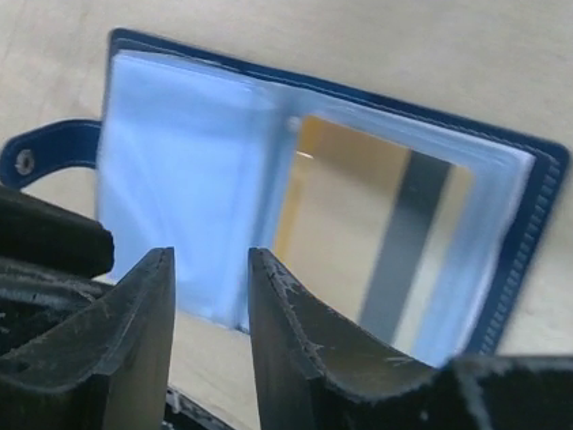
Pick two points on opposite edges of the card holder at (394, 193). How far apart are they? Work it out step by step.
Actual size: about 17.6 cm
Opposite edges: (22, 136), (525, 270)
Size in the image = sqrt((525 - 22)^2 + (270 - 136)^2) = 521 px
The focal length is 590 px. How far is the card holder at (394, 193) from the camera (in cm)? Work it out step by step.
Distance from the camera = focal length * actual size / size in the image = 590 * 17.6 / 521 = 19.9 cm
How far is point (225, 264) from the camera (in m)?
0.221
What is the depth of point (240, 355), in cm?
23.9
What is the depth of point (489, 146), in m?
0.168
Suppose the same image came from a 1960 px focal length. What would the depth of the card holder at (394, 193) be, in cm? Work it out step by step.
Distance from the camera = focal length * actual size / size in the image = 1960 * 17.6 / 521 = 66.2 cm
